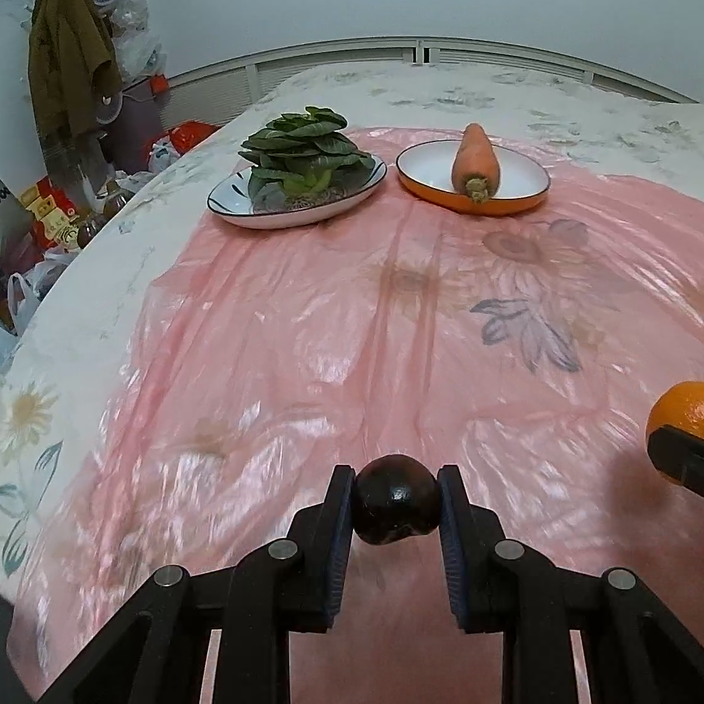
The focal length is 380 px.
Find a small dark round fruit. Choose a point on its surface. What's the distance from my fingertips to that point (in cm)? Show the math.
Where the fingertips would meet: pixel (392, 477), depth ≈ 13.1 cm
Small dark round fruit: pixel (395, 502), depth ≈ 10.3 cm
Forward = object depth − fingertip depth = 10.3 − 13.1 = -2.8 cm
Right of the fingertips ≈ 0.1 cm
Down from the fingertips ≈ 0.0 cm
Distance = √(forward² + right² + down²) = √((-2.8)² + 0.1² + 0.0²) = 2.8 cm
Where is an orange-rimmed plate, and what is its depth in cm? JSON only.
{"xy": [423, 166], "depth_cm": 37.1}
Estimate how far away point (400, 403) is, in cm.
20.5
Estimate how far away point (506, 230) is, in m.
0.312
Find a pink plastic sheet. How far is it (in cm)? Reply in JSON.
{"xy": [516, 351], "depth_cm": 22.8}
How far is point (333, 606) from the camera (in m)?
0.068
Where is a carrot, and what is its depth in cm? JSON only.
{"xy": [475, 169], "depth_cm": 31.1}
